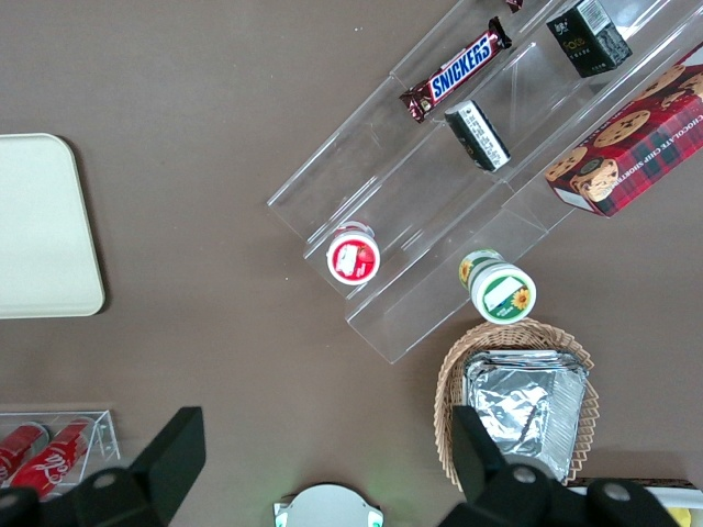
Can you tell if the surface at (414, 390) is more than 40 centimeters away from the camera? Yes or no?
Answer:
yes
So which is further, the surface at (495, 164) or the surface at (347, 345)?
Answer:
the surface at (347, 345)
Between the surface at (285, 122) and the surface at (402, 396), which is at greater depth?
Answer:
the surface at (402, 396)
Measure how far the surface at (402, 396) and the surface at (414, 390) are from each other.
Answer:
2.2 centimeters
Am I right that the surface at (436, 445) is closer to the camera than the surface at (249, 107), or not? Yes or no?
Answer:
no
